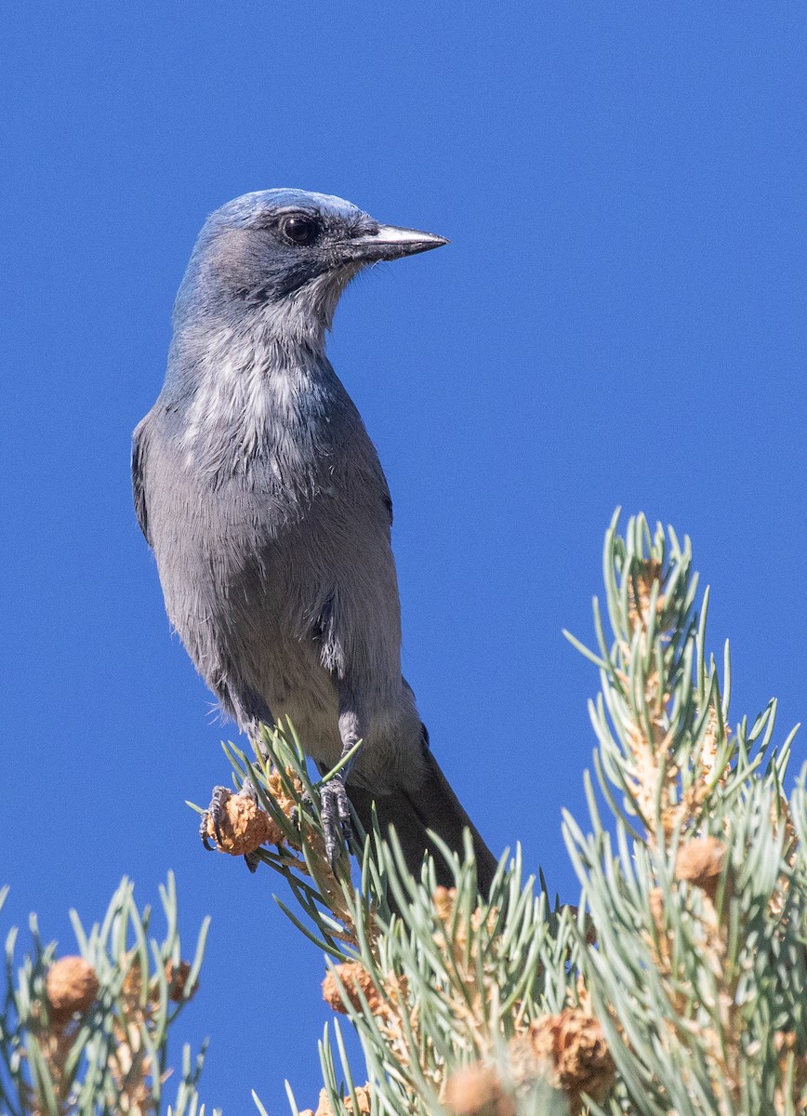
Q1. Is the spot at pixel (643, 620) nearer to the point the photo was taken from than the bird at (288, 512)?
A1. yes

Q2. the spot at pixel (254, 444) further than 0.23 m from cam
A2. yes

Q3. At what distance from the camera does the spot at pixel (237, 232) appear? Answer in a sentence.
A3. The spot at pixel (237, 232) has a depth from the camera of 45.8 cm.

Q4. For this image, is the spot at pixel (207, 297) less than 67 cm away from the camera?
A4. yes

